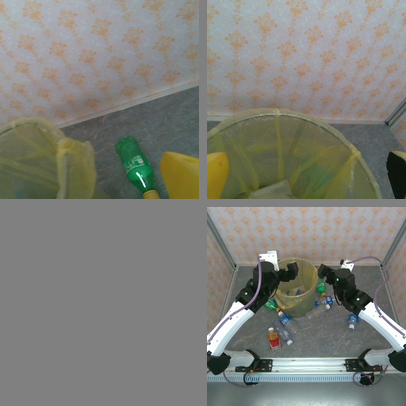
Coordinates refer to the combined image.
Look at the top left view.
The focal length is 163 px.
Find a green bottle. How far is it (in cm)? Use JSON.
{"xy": [136, 164], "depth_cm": 37.3}
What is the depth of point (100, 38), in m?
0.466
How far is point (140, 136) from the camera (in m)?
0.481
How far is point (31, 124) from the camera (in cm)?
29.3
